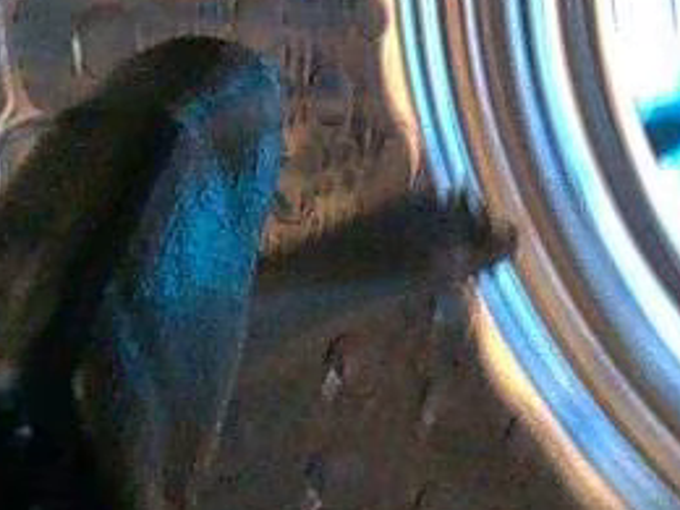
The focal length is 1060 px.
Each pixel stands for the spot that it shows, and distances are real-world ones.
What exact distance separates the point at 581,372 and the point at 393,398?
0.08 metres

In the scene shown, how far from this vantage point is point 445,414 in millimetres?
435

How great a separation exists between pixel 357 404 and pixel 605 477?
11.5 cm

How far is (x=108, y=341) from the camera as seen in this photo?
67 millimetres

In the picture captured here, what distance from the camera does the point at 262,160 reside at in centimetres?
9.5

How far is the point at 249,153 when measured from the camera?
0.09 m

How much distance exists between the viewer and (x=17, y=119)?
28.6 centimetres

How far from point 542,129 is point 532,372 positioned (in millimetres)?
102

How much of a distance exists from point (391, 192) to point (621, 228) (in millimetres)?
99

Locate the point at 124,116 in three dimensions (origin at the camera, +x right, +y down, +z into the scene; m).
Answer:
(-0.015, -0.010, 0.079)

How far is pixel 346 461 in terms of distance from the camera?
15.80 inches

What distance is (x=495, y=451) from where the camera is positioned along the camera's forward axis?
17.35 inches

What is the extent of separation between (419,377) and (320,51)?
5.30 inches

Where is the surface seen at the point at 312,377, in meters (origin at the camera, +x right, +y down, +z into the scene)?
(-0.009, 0.043, 0.394)

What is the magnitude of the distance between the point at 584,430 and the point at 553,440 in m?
0.01

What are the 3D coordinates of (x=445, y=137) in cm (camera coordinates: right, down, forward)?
(4.4, -4.9, 43.6)

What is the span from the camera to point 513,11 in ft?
1.40

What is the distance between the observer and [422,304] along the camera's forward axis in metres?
0.43
